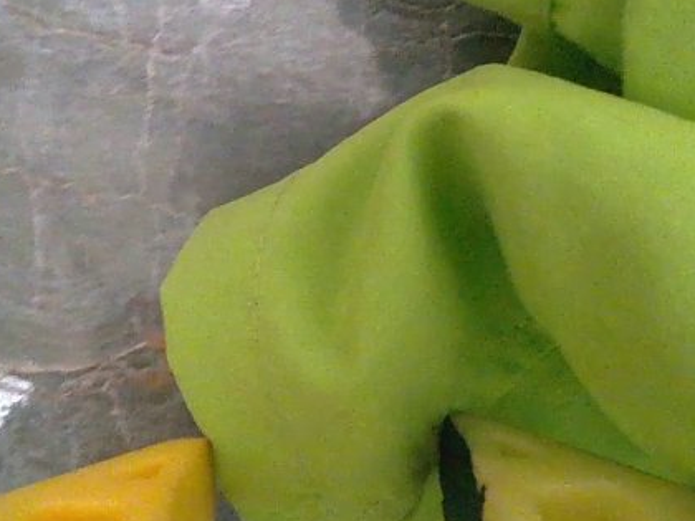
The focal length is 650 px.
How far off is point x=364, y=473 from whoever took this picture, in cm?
9.3 cm

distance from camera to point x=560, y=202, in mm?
70 mm

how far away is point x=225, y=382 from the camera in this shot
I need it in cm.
9.2 cm

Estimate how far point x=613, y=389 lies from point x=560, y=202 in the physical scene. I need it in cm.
2.2 cm

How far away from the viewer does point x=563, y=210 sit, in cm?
7.0 cm

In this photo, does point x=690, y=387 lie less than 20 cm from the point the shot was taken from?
yes

